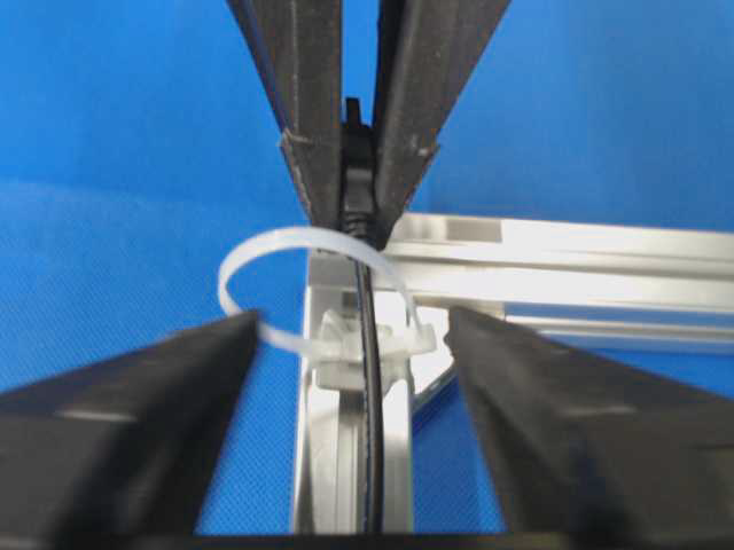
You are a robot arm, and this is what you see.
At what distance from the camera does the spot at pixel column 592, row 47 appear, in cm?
32.2

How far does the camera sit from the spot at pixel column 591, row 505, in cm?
9.3

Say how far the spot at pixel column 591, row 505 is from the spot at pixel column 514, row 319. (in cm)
13.3

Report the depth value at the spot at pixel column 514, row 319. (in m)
0.223

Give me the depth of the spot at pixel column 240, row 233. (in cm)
25.4

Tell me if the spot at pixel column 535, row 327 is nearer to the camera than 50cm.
yep

